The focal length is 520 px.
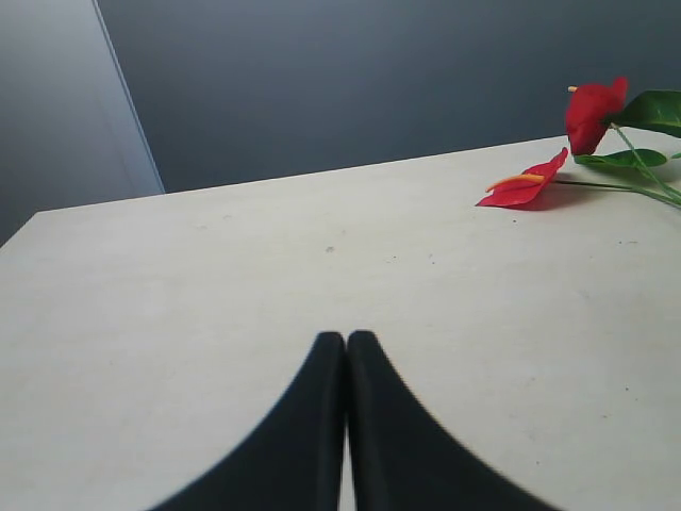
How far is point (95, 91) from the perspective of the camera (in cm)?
106.6

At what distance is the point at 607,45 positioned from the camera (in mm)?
1047

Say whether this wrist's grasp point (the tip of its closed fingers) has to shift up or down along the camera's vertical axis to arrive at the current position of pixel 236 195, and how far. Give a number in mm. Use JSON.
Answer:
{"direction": "up", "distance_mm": 80}

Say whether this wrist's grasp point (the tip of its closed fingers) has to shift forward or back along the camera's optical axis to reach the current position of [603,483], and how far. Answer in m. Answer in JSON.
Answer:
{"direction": "forward", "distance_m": 0.164}

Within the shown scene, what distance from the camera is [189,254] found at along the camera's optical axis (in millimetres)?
567

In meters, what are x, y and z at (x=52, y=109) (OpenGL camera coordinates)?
(-0.579, 0.249, -1.072)

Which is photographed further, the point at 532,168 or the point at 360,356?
the point at 532,168

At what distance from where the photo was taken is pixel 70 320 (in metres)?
0.49

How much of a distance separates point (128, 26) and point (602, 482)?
1047 millimetres

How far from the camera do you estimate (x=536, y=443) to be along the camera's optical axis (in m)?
0.31

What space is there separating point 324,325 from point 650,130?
39.7 centimetres

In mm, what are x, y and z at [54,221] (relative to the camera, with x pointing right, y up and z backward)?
(-375, 13, -698)

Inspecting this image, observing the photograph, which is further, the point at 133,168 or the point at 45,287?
the point at 133,168

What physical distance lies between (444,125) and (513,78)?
6.47 inches

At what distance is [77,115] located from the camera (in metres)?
1.08

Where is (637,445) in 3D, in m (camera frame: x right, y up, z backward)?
(0.169, -0.121, -0.299)

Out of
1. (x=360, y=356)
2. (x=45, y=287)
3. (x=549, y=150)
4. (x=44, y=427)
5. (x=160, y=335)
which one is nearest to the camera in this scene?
(x=360, y=356)

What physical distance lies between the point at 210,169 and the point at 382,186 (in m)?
0.63

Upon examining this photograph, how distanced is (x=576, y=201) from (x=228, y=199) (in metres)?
0.41

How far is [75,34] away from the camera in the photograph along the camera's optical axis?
3.303ft

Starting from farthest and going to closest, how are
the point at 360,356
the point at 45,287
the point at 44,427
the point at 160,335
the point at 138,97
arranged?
the point at 138,97 > the point at 45,287 > the point at 160,335 > the point at 44,427 > the point at 360,356

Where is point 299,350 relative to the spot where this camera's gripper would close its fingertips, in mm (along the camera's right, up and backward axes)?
(-32, -61, -289)

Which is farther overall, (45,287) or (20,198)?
(20,198)

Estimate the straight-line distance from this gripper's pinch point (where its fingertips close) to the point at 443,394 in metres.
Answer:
0.25

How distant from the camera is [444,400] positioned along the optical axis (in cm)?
34.6

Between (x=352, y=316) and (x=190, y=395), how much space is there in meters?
0.14

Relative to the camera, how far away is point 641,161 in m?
0.57
